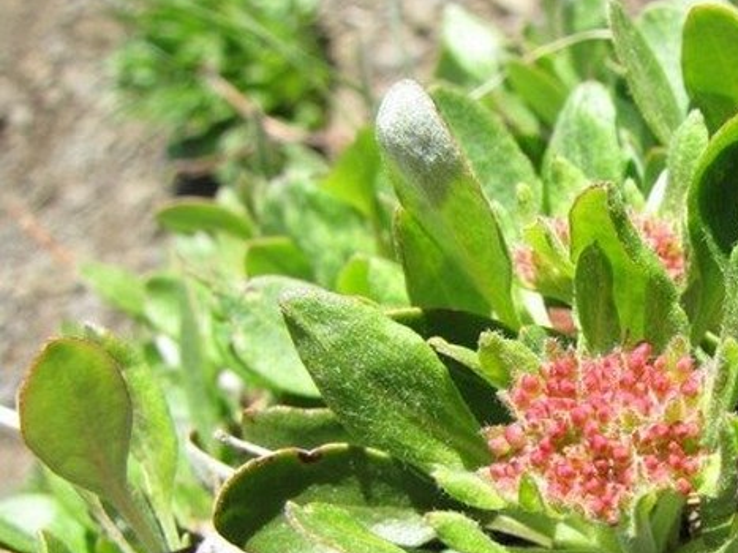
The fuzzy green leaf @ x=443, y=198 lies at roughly 20.0 cm from the camera.
